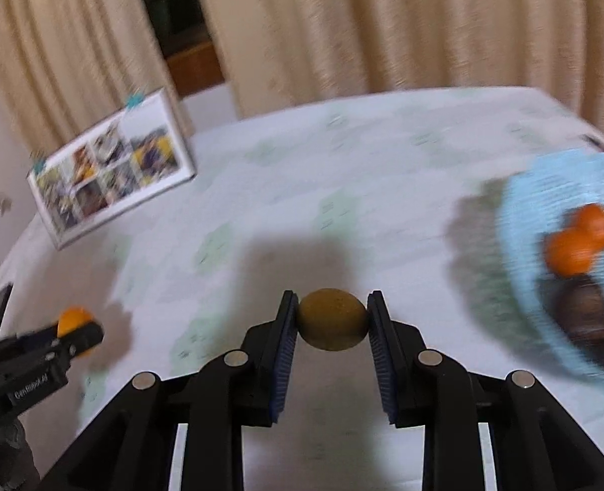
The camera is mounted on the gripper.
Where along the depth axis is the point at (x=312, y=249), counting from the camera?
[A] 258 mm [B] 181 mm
A
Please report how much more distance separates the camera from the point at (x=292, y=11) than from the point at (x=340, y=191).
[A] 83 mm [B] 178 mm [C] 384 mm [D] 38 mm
B
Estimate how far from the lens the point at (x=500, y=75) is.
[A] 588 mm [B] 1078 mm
A
